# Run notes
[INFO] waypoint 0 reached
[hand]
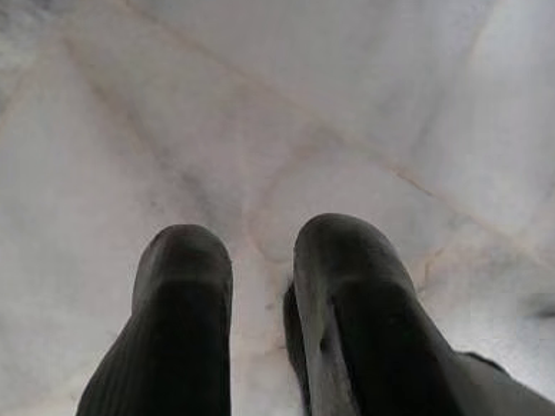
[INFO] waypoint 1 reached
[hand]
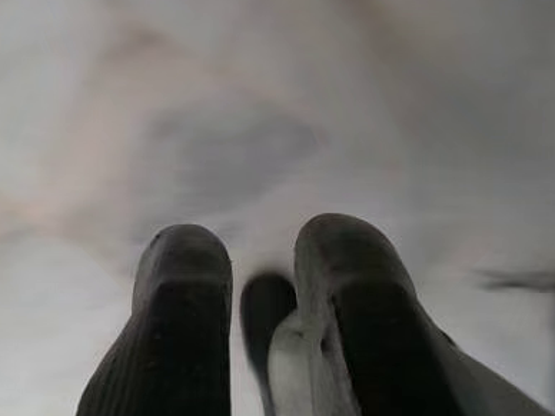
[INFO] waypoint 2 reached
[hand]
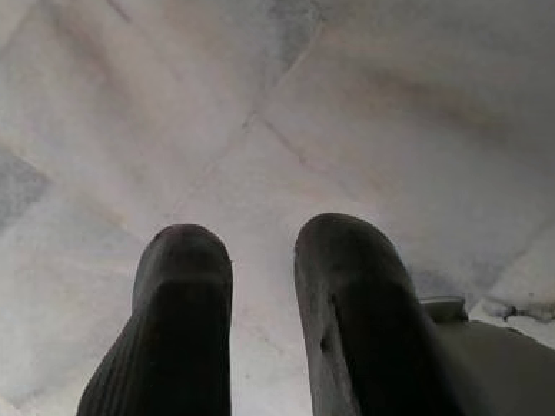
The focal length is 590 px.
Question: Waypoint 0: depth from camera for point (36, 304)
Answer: I'd say 64.4 centimetres.

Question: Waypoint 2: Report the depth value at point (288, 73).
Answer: Looks like 67.2 centimetres.

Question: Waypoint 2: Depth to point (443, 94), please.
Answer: It's roughly 66.3 centimetres from the lens.

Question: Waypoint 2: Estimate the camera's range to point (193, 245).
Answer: I'd estimate 9.0 centimetres.

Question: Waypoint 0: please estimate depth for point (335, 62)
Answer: Approximately 66.2 centimetres.

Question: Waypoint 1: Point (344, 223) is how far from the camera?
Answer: About 10.0 centimetres from the camera.

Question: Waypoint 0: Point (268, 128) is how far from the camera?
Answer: The camera is 64.6 centimetres from point (268, 128).

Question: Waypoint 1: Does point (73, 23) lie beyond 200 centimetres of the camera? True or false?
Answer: False

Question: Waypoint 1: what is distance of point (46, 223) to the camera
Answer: It's about 65.5 centimetres away.

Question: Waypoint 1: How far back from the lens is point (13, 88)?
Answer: 68.8 centimetres.

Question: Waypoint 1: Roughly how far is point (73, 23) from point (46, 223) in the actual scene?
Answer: About 24.4 centimetres, straight-line.

